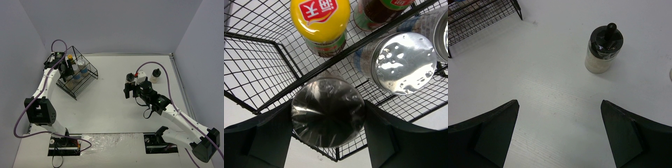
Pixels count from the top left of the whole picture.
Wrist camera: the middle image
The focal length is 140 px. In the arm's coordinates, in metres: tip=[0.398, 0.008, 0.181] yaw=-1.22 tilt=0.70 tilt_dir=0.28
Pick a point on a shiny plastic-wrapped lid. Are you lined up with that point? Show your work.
Shiny plastic-wrapped lid: pixel (328, 111)
Where the gripper would land if lowered straight down: (329, 101)
Offset right in the picture ≈ -0.002 m
Offset up in the picture ≈ 0.003 m
Picture right, in the arm's axes = (cos(yaw), sin(yaw)) = (cos(-1.22), sin(-1.22)) = (0.344, -0.939)
Picture up, in the arm's axes = (-sin(yaw), cos(yaw)) = (0.939, 0.344)
Move = offset right * picture right + offset up * picture up = -0.002 * (0.344, -0.939) + 0.003 * (0.939, 0.344) = (0.002, 0.003) m
Goal = tip + move = (0.398, 0.008) + (0.002, 0.003) = (0.400, 0.011) m
Length of the move = sqrt(0.002^2 + 0.003^2) = 0.004 m
Lined up (within 0.02 m)? 0.004 < 0.02, so yes
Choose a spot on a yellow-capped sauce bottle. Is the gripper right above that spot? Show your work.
Yellow-capped sauce bottle: pixel (320, 19)
Where the gripper would land if lowered straight down: (329, 101)
Offset right in the picture ≈ -0.006 m
Offset up in the picture ≈ 0.065 m
Picture right, in the arm's axes = (cos(yaw), sin(yaw)) = (cos(-1.22), sin(-1.22)) = (0.344, -0.939)
Picture up, in the arm's axes = (-sin(yaw), cos(yaw)) = (0.939, 0.344)
Move = offset right * picture right + offset up * picture up = -0.006 * (0.344, -0.939) + 0.065 * (0.939, 0.344) = (0.059, 0.028) m
Goal = tip + move = (0.398, 0.008) + (0.059, 0.028) = (0.457, 0.036) m
Length of the move = sqrt(0.059^2 + 0.028^2) = 0.065 m
Lined up (within 0.02 m)? 0.065 >= 0.02, so no
